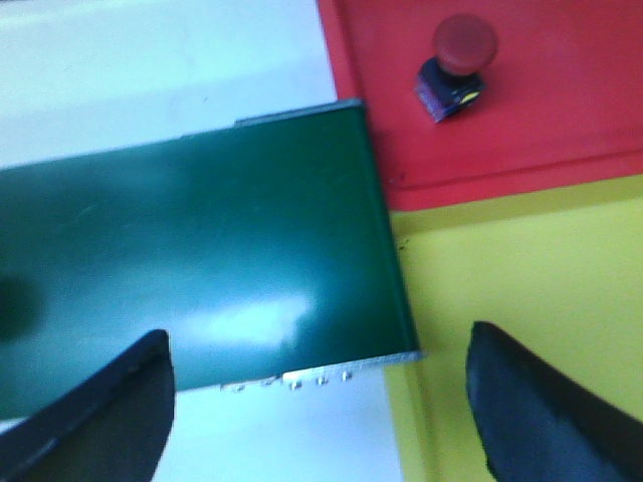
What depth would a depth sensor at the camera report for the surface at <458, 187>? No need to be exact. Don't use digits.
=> thirty-three centimetres
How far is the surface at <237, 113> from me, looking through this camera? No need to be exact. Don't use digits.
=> thirty-seven centimetres
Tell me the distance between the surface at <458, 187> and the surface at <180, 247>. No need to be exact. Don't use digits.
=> eighteen centimetres
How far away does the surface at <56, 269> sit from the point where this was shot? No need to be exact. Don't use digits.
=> twenty-eight centimetres
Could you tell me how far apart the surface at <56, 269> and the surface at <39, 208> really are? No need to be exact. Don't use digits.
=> four centimetres
